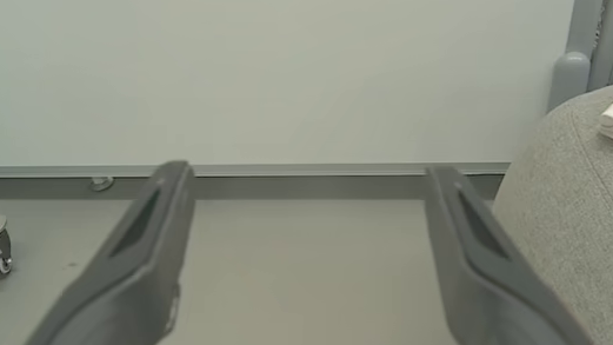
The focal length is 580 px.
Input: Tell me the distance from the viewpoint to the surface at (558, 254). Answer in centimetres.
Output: 35.0 cm.
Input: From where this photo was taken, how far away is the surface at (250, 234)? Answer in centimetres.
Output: 83.8 cm.
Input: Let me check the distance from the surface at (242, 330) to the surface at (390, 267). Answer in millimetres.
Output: 210 mm.
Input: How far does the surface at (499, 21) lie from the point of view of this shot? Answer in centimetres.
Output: 66.9 cm.
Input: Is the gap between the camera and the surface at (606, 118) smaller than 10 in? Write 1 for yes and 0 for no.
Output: 0
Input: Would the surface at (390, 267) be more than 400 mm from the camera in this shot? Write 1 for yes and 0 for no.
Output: 1
